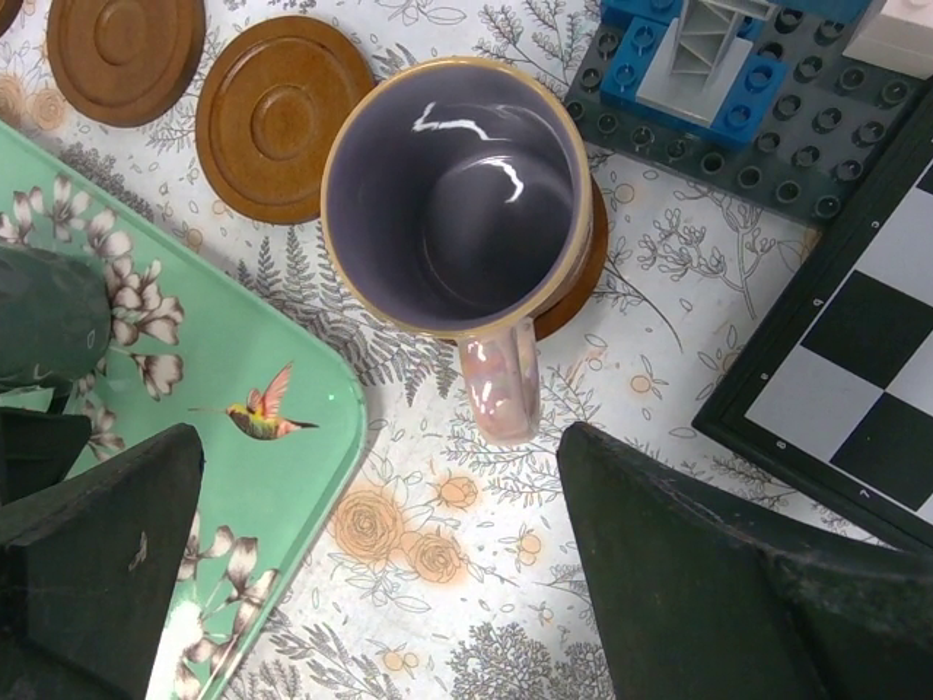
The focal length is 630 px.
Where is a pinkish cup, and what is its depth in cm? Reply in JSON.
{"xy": [458, 197], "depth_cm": 30.4}
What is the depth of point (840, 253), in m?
0.250
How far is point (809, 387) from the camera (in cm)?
25.6
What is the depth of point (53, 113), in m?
0.405
